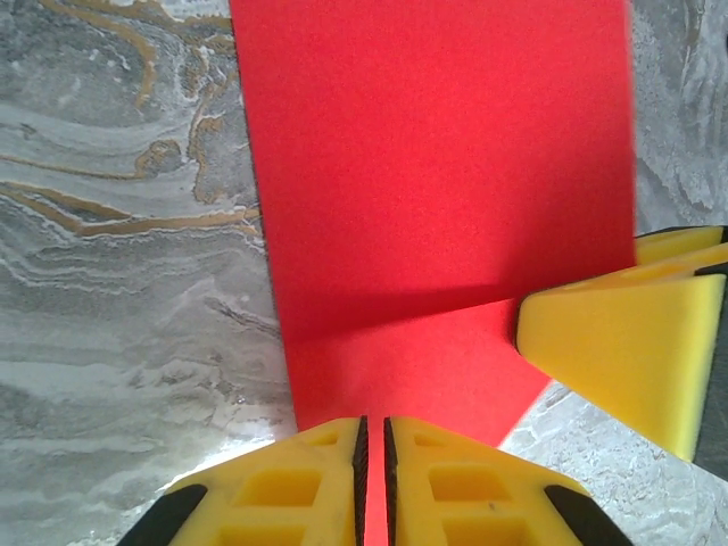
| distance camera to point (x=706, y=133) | 21.3 cm. |
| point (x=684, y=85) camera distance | 19.8 cm. |
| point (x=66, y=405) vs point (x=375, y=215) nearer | Point (x=66, y=405). |
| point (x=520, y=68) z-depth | 13.8 cm. |
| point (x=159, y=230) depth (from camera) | 9.4 cm. |
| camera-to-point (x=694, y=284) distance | 7.9 cm. |
